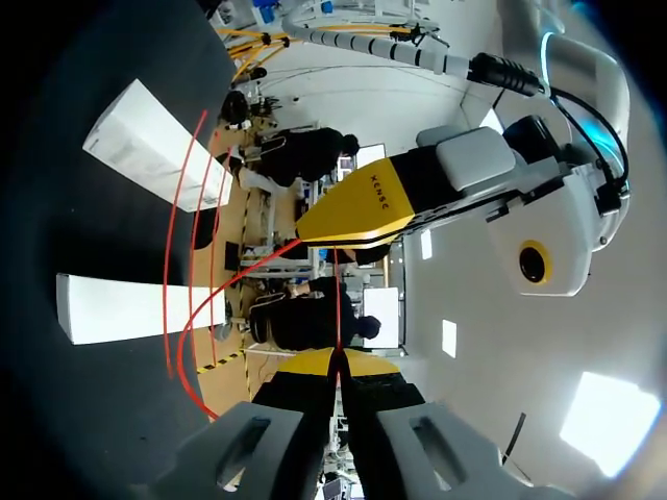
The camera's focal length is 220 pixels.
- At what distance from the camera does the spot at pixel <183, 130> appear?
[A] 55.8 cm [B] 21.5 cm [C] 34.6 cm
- [B] 21.5 cm
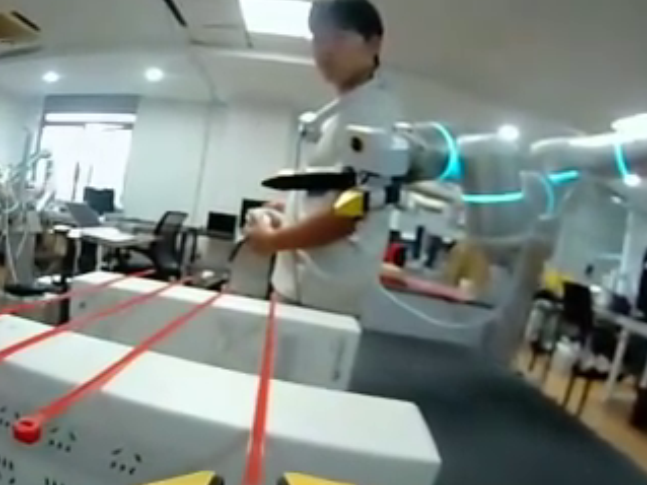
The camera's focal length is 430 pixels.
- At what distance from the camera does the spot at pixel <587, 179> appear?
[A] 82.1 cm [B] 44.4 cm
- [A] 82.1 cm
